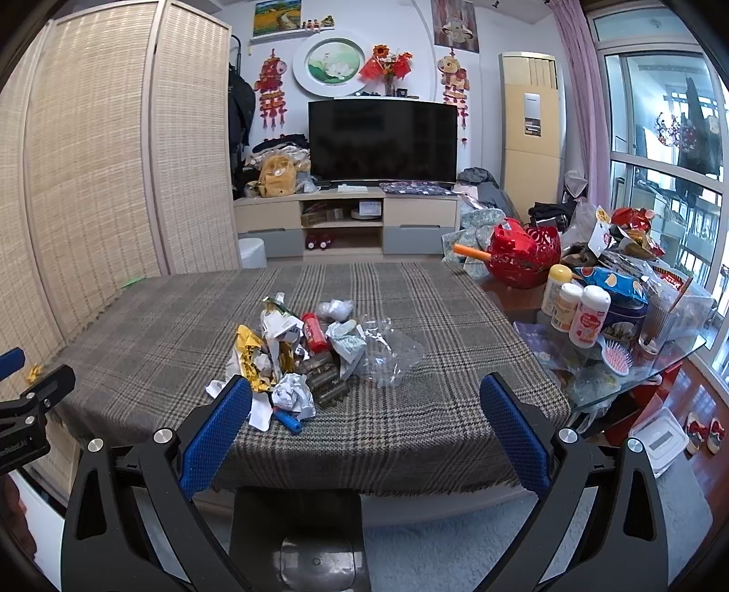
deeper of the surface at (236, 403) and the surface at (503, 182) - The surface at (503, 182)
depth of the surface at (332, 244) - 1.79 meters
the surface at (364, 136) distance to camera - 1.73 meters
the surface at (454, 143) ↔ the surface at (407, 435) distance - 2.07 meters
true distance the surface at (503, 182) to the surface at (355, 217) - 1.12 meters
farther from viewpoint the surface at (407, 435) vs the surface at (454, 143) - The surface at (454, 143)
